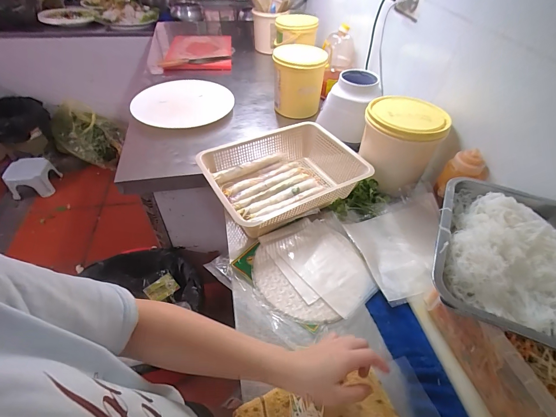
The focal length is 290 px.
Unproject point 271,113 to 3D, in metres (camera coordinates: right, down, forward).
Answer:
(-0.021, -0.339, 1.031)

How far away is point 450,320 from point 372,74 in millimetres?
666

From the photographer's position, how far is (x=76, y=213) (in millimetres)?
1721

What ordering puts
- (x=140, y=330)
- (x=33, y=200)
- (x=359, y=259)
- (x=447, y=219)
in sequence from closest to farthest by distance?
(x=140, y=330) → (x=447, y=219) → (x=359, y=259) → (x=33, y=200)

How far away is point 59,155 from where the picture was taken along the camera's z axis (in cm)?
178.4

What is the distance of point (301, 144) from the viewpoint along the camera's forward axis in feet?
2.562

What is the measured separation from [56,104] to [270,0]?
142.1 centimetres

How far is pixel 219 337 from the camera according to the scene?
0.351 meters

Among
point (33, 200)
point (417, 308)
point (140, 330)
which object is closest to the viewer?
point (140, 330)

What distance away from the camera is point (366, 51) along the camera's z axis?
970 mm

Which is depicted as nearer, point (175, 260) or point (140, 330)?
point (140, 330)

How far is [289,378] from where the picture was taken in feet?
1.125

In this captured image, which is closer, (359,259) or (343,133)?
(359,259)

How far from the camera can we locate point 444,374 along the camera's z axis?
44.1 cm

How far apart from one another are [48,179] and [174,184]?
1250 mm

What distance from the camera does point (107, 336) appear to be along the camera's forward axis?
0.925 ft

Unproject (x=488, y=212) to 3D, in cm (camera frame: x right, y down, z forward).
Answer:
(31.5, 0.7, 43.3)

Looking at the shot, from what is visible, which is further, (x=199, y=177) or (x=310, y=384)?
(x=199, y=177)

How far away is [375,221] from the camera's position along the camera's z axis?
0.646 m

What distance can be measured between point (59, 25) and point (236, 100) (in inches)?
46.13

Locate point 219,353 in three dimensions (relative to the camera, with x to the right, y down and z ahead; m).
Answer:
(-0.069, 0.170, 0.341)

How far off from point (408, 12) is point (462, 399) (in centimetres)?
84.3

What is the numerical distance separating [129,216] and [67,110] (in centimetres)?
74.3
